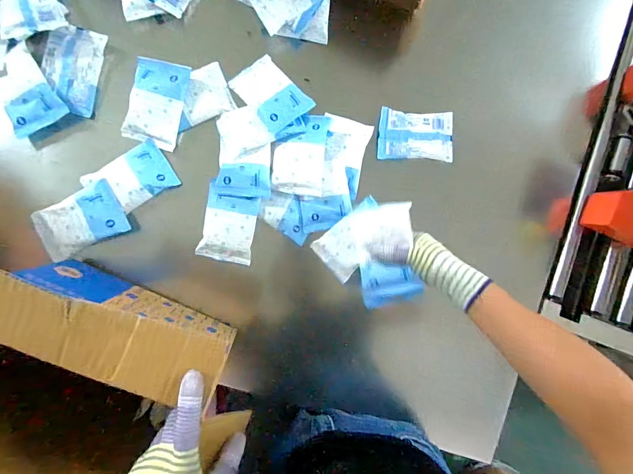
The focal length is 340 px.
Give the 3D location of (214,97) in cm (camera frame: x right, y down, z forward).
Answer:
(-16.8, -23.2, 56.8)

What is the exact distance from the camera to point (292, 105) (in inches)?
21.46

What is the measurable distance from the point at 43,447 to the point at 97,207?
152.8 cm

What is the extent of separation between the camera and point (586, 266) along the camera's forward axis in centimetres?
66.6

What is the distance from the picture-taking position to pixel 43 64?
1.785 feet

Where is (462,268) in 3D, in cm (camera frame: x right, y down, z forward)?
(18.3, 3.9, 42.1)

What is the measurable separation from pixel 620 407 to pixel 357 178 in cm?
43.4

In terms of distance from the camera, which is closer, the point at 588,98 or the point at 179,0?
the point at 179,0

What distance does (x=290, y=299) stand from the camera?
1.035 metres

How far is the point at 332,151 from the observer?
22.30 inches

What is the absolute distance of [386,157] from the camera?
0.589m

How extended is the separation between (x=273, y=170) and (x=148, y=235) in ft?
1.101

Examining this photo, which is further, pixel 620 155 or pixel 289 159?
pixel 620 155

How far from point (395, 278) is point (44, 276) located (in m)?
0.458

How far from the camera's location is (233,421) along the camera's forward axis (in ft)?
1.234

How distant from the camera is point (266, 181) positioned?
0.546m

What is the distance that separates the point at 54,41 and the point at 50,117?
11.3cm

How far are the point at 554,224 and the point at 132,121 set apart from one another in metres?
0.786

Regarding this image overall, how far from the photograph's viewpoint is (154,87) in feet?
1.777

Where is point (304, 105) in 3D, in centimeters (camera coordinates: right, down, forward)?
(-1.8, -21.6, 55.3)

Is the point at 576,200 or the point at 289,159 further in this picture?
the point at 576,200
